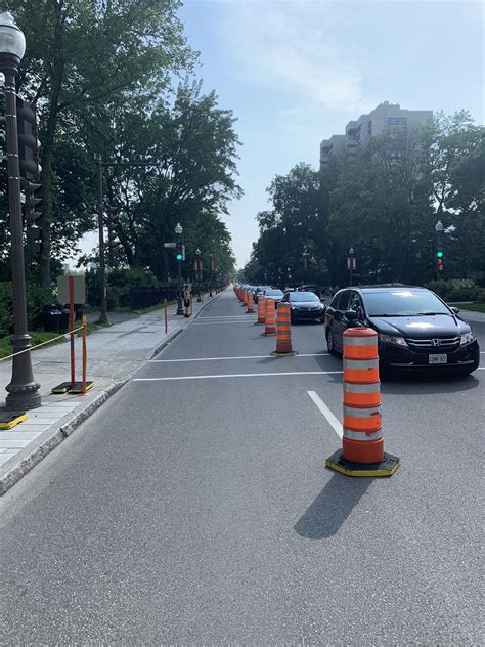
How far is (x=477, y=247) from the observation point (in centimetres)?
4488

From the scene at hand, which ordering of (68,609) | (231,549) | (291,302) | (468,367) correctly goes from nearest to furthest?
(68,609)
(231,549)
(468,367)
(291,302)

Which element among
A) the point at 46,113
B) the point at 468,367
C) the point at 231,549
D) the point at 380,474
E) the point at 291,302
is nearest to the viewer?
the point at 231,549

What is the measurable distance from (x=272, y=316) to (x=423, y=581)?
50.5 feet

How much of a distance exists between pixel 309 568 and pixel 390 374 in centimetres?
615

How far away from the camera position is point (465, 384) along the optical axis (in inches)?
330

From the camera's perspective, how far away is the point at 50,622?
2.67 metres

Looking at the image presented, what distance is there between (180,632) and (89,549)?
111cm

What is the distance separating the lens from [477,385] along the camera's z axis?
325 inches

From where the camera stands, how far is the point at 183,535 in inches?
140

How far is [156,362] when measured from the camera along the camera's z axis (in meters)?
12.4

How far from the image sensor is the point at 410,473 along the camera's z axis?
4.59 m

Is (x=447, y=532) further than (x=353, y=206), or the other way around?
(x=353, y=206)

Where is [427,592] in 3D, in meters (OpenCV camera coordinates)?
(1.01, 1.47, 2.84)

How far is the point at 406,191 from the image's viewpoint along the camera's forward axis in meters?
49.9

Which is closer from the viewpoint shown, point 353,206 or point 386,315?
point 386,315

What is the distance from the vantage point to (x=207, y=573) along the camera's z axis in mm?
3078

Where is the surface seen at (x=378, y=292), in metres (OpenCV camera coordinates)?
(2.79, -0.64, 10.68)

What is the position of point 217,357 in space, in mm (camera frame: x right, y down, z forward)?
(-614, 840, 12734)

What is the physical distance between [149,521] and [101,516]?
0.41 m

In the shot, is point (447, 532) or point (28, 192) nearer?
point (447, 532)

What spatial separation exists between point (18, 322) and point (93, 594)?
5076 mm

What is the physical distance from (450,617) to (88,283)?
109ft
